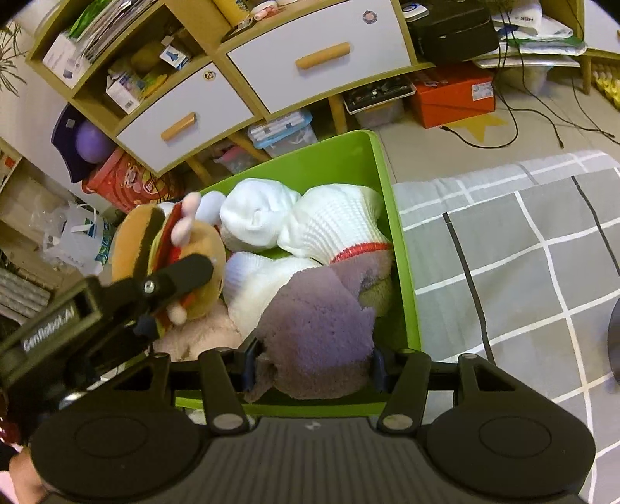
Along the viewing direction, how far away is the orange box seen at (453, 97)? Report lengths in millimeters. 567 millimeters
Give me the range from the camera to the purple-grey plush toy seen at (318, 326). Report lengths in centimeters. 11 centimeters
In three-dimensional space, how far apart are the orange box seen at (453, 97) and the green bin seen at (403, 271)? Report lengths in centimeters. 67 centimeters
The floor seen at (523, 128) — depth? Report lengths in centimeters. 53 centimeters
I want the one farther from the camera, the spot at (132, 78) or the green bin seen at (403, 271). the spot at (132, 78)
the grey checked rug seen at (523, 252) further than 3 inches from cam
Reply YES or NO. YES
